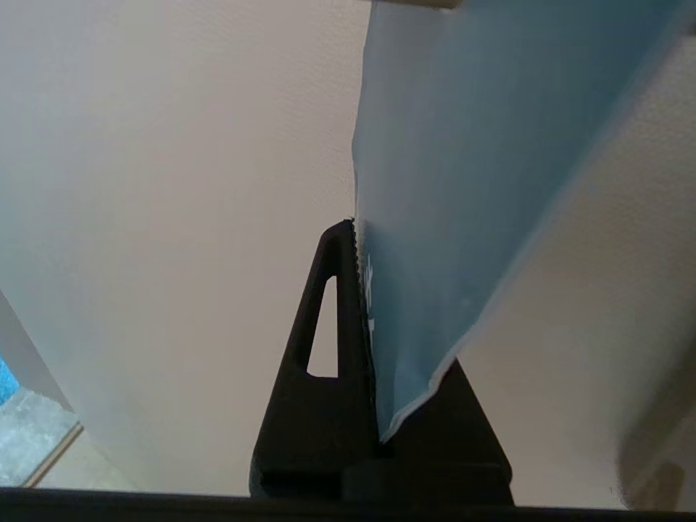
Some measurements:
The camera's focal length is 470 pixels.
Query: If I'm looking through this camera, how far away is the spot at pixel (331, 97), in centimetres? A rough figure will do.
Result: 16
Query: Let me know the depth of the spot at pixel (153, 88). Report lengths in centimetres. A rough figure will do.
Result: 21
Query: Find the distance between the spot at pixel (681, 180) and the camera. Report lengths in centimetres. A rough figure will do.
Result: 12
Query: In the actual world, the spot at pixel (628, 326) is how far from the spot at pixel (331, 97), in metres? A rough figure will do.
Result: 0.12
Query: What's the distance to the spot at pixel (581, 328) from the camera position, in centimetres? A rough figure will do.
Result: 15
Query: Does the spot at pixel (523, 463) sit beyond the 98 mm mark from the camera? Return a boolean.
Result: True
